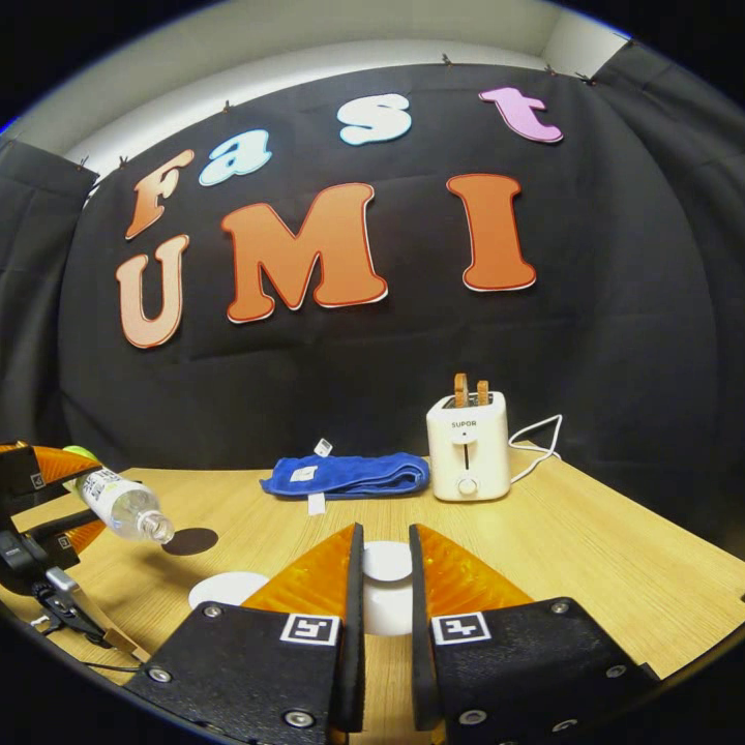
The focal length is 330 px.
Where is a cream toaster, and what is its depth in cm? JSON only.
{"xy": [469, 446], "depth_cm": 42.1}
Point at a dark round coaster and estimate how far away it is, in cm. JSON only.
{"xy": [190, 540], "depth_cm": 36.7}
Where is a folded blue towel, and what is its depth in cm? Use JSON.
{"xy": [348, 474], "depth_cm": 55.4}
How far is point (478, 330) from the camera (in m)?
0.596
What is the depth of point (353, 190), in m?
0.595
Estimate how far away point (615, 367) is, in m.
0.524
